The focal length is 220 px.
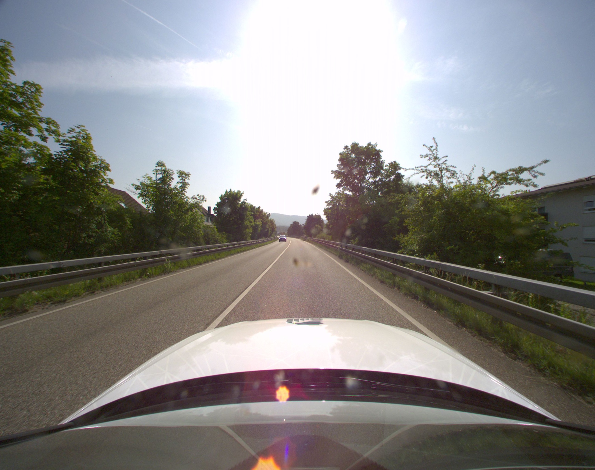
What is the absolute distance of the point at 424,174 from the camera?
814 cm

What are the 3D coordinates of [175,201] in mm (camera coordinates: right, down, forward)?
(-8108, -2051, 14256)

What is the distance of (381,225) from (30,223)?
14.8 meters

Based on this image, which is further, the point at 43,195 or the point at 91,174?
the point at 91,174

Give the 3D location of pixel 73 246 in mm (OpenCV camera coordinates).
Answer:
(-8107, 455, 7903)

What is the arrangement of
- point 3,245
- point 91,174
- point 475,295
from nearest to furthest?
point 475,295 < point 3,245 < point 91,174

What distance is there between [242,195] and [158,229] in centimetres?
1765

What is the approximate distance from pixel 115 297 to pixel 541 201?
1212 centimetres

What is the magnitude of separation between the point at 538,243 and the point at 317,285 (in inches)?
242

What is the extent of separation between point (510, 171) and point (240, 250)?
19.2 m

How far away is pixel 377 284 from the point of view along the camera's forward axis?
279 inches

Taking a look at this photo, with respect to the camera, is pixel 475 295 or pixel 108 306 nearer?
pixel 475 295

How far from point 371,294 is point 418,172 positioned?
503 cm

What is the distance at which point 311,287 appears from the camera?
6.96 metres

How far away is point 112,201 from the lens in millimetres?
8857

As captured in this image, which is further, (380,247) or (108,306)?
(380,247)

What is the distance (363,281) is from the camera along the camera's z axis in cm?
767

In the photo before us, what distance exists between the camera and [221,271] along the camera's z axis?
10.5m

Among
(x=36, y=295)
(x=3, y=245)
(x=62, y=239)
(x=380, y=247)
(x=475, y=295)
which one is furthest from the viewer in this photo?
(x=380, y=247)

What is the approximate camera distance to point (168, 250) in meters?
12.5

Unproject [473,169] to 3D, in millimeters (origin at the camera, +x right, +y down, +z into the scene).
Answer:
(4962, -1832, 6438)

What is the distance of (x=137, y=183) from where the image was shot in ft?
46.5

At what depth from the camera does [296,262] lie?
522 inches
